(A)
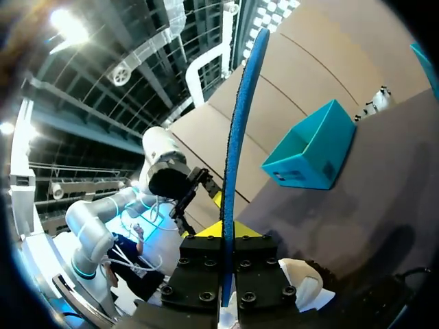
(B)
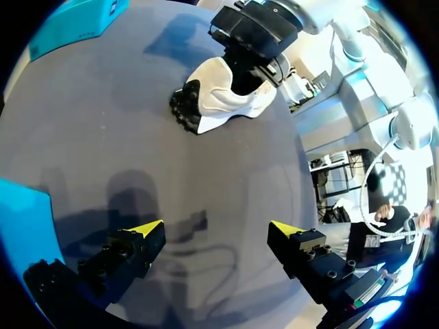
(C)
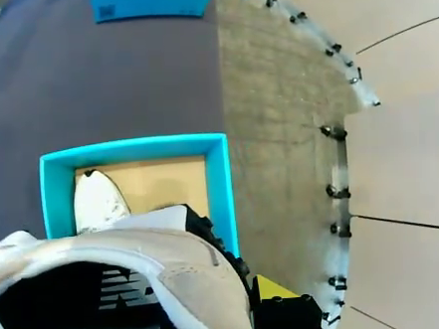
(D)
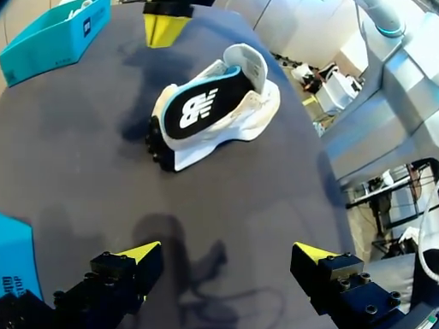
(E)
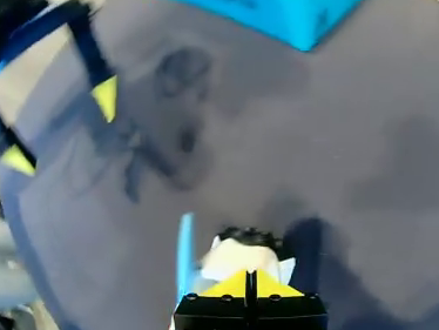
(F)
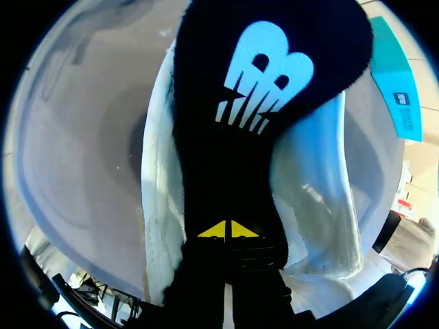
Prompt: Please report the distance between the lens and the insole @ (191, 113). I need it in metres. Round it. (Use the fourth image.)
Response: About 0.2 metres.

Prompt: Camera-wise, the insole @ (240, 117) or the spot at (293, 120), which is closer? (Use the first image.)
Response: Going with the insole @ (240, 117).

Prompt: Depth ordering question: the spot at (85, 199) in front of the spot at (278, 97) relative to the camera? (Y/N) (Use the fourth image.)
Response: Y

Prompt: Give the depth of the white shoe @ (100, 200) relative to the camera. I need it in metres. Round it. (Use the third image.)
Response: Somewhere near 0.3 metres.

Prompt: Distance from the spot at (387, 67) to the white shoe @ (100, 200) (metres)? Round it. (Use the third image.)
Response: About 2.3 metres.

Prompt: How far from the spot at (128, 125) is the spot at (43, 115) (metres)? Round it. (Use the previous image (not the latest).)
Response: Somewhere around 0.3 metres.

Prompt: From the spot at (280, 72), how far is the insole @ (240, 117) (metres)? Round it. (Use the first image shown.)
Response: It's about 2.1 metres.

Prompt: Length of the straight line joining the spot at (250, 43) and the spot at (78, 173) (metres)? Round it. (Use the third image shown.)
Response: My estimate is 1.6 metres.

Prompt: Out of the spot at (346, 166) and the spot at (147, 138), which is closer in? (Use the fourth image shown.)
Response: The spot at (147, 138) is closer to the camera.

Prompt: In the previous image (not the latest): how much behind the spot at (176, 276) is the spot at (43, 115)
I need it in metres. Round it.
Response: by 0.2 metres

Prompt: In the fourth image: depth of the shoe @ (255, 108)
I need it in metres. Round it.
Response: I'd say 0.3 metres.

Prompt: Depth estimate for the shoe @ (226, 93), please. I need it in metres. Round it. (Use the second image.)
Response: Depth: 0.2 metres.

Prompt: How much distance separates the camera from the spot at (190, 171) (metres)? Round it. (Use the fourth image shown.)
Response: The spot at (190, 171) sits about 0.3 metres away.

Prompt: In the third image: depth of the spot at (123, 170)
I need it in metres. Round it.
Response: It's about 0.4 metres away.

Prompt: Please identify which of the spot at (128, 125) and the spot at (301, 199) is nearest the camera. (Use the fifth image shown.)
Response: I'd say the spot at (301, 199).

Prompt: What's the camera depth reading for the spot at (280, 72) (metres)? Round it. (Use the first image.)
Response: I'd estimate 1.6 metres.

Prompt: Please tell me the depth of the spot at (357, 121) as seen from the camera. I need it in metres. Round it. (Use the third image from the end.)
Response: 0.6 metres.

